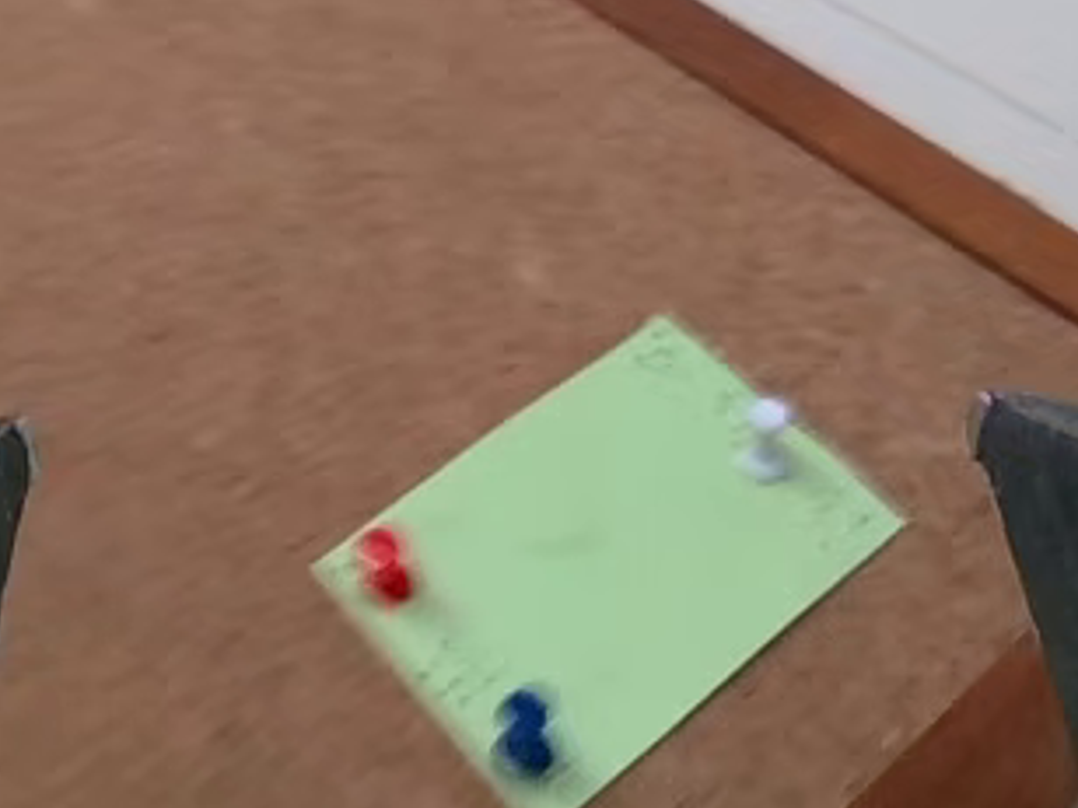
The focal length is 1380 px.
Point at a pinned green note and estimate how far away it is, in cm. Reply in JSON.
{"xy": [621, 554], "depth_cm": 20.1}
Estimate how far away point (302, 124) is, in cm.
26.6
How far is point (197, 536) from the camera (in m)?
0.204
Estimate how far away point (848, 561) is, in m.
0.200
